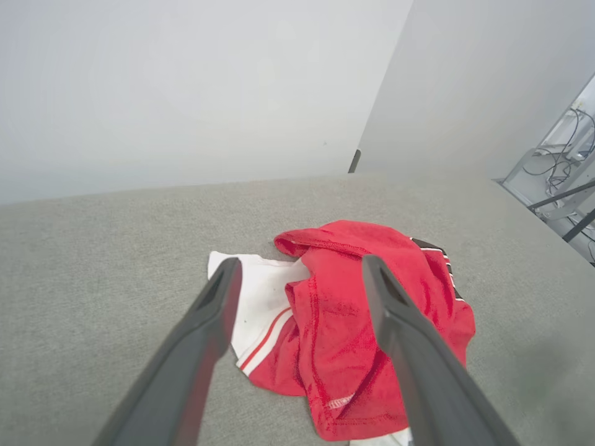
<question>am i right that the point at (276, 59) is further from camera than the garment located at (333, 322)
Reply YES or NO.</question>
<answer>YES</answer>
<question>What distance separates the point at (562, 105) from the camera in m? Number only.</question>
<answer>1.146</answer>
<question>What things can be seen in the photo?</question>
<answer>Red and white garment, gray surface, white panels, cables, gripper fingers</answer>
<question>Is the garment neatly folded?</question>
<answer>No, it is lying in a crumpled heap.</answer>
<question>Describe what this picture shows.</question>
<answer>A crumpled red and white garment lies on a gray surface in front of two gripper fingers, with pale panels behind it and some cables off to the right.</answer>
